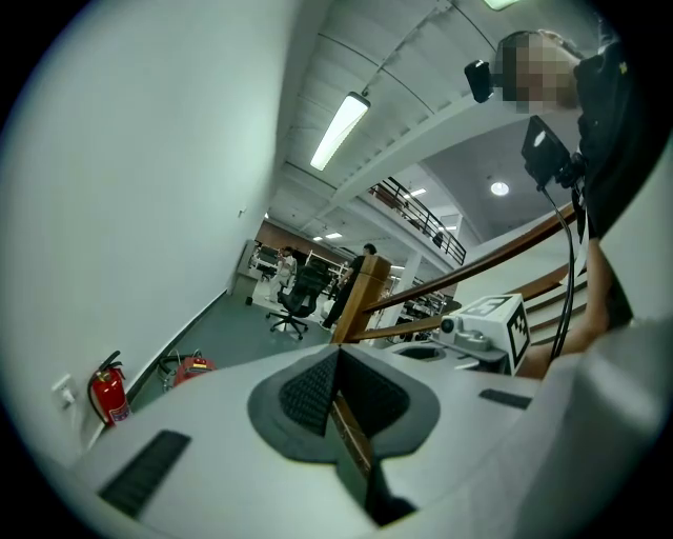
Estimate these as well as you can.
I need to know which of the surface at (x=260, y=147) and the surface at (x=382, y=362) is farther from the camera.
It's the surface at (x=260, y=147).
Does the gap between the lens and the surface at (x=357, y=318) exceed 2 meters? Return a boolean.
false
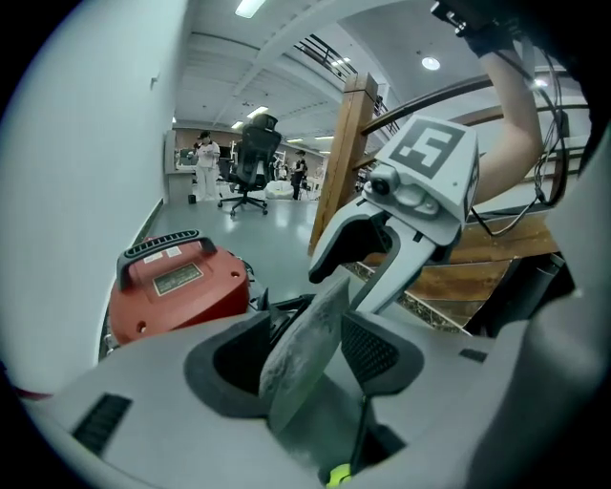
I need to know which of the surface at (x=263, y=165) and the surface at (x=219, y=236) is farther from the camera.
It's the surface at (x=263, y=165).
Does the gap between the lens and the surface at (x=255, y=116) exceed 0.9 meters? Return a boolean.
true
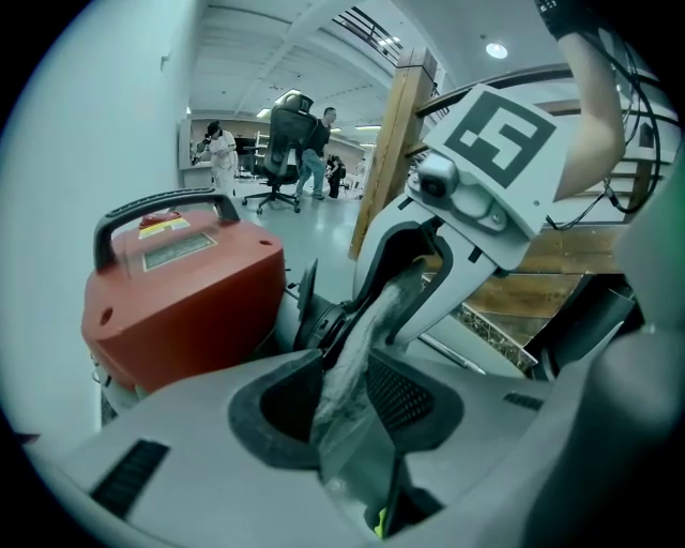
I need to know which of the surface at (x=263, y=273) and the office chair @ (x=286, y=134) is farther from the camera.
It's the office chair @ (x=286, y=134).
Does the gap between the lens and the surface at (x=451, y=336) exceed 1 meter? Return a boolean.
false
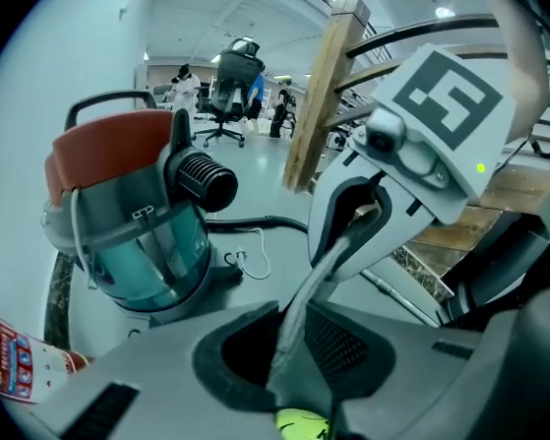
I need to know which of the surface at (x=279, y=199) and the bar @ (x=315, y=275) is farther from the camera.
It's the surface at (x=279, y=199).
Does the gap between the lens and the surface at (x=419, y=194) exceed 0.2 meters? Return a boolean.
false
